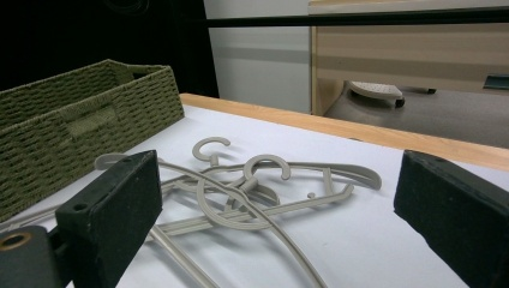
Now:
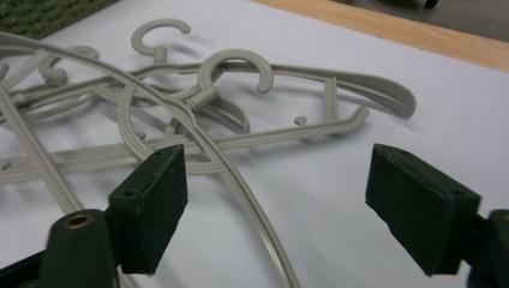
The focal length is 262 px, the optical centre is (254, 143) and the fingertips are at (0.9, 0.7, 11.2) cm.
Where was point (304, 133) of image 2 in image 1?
[314, 202]
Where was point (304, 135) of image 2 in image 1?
[314, 203]
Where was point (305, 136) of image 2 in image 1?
[315, 204]
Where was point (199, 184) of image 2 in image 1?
[250, 240]
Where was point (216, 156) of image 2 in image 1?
[263, 218]
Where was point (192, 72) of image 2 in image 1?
[238, 170]
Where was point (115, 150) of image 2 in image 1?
[192, 221]
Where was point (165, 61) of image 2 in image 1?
[217, 164]
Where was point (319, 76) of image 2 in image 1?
[319, 167]
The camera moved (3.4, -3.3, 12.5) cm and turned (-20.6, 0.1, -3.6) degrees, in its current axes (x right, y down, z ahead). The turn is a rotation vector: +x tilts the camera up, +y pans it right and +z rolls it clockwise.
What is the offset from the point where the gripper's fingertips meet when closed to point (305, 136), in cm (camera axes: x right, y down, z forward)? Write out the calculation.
In image 1: (315, 204)
Lens distortion: small
Without the rotation = (315, 204) rotated by (20.6, -0.1, 3.6) degrees = (312, 112)
Parallax in y = 112 − 136 = -24 px
Pixels from centre = 112 − 143 = -31 px
Depth = (focal length × move down − pixels from centre × move ahead) ÷ parallax = (262 × (-3.3) − (-31) × 12.5) ÷ (-24) = (-864.6 − (-387.5)) ÷ (-24) = -477.1 ÷ (-24) = 19.9 cm
Right of the camera = (x − centre x) × depth ÷ focal length = (305 − 254) × 19.9 ÷ 262 = 3.9 cm
Down from the camera = (y − centre y) × depth ÷ focal length = (136 − 143) × 19.9 ÷ 262 = -0.5 cm
Offset = (right, down, depth) − fingertips = (3.9, -0.5, 19.9) − (0.9, 0.7, 11.2) = (3.0, -1.2, 8.7) cm
Between the fingers? no
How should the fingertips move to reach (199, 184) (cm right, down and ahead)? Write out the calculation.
In image 1: (250, 240)
Lens distortion: small
Without the rotation = (250, 240) rotated by (20.6, -0.1, 3.6) degrees = (247, 141)
Parallax in x = 247 − 199 = 48 px
Pixels from centre = 247 − 254 = -7 px
Depth = (focal length × move right − pixels from centre × move ahead) ÷ parallax = (262 × 3.4 − (-7) × 12.5) ÷ 48 = (890.8 − (-87.5)) ÷ 48 = 978.3 ÷ 48 = 20.4 cm
Right of the camera = (x − centre x) × depth ÷ focal length = (199 − 254) × 20.4 ÷ 262 = -4.3 cm
Down from the camera = (y − centre y) × depth ÷ focal length = (184 − 143) × 20.4 ÷ 262 = 3.2 cm
Offset = (right, down, depth) − fingertips = (-4.3, 3.2, 20.4) − (0.9, 0.7, 11.2) = (-5.2, 2.5, 9.2) cm
Between the fingers? no
